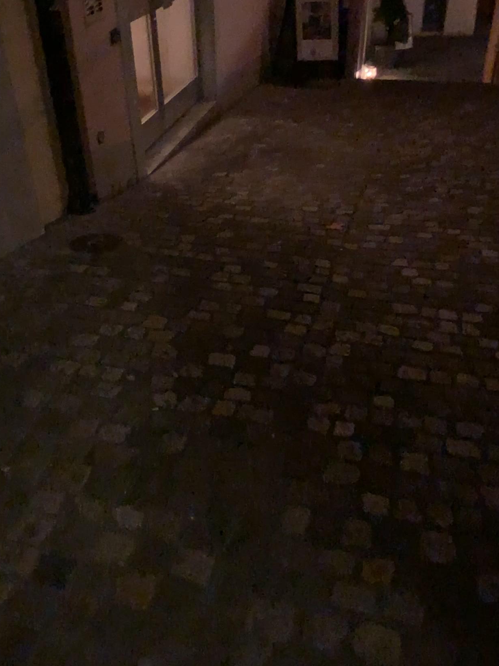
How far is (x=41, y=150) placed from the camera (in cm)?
324

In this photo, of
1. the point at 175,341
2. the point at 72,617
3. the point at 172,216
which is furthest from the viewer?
the point at 172,216

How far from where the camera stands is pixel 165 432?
75.3 inches

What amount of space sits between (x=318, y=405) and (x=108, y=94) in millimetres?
2496

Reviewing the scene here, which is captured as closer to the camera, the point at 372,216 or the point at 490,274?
the point at 490,274

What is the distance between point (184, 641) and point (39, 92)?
2.73 metres

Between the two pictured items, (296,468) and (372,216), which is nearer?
(296,468)

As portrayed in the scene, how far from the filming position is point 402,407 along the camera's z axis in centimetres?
208

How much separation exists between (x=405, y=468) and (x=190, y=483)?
608 millimetres

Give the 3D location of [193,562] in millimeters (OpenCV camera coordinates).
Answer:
(-130, 532, 1508)

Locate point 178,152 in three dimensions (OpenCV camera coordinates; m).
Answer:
(-0.56, -1.41, 4.96)

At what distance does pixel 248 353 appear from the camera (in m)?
2.34

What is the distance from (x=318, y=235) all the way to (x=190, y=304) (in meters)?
1.11

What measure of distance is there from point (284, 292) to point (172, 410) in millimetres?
991

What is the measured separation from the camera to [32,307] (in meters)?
2.58

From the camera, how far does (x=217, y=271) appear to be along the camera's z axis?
2.99 m

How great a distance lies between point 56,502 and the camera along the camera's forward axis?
1.64m

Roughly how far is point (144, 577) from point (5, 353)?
43.7 inches

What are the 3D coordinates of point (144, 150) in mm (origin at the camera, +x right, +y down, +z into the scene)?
(-727, -1273, 4418)

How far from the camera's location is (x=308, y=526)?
5.32ft

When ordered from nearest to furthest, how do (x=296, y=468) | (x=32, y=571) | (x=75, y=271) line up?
1. (x=32, y=571)
2. (x=296, y=468)
3. (x=75, y=271)

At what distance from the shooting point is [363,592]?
1447 mm
